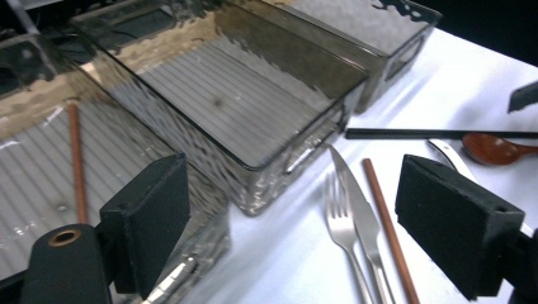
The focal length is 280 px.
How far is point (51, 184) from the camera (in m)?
0.244
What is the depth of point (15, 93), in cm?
26.8
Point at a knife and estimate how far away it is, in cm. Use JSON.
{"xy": [367, 224], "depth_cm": 24.0}
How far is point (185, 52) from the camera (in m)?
0.374
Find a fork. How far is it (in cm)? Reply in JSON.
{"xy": [340, 224], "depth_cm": 23.8}
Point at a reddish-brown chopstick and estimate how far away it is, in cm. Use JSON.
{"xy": [71, 104], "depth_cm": 29.8}
